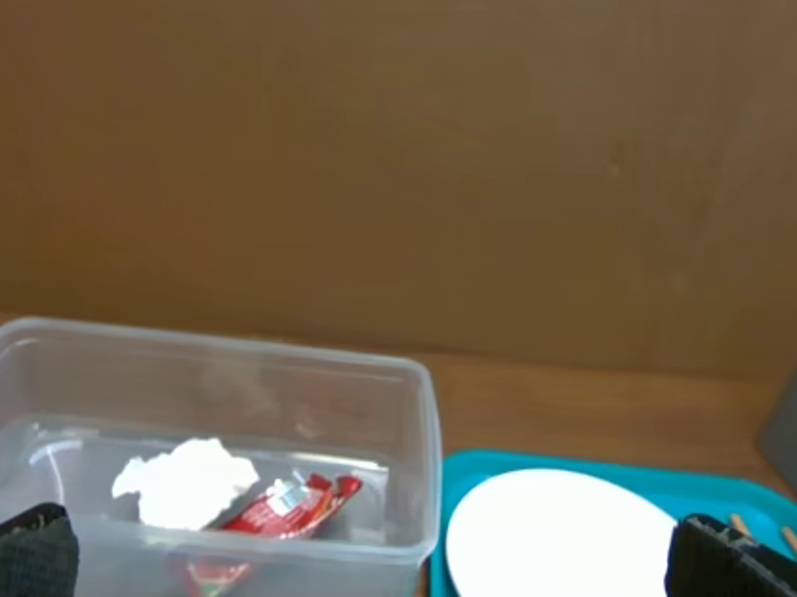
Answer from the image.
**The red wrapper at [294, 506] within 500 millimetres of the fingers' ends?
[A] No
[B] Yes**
B

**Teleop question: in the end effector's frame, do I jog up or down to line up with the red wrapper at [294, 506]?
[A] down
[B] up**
A

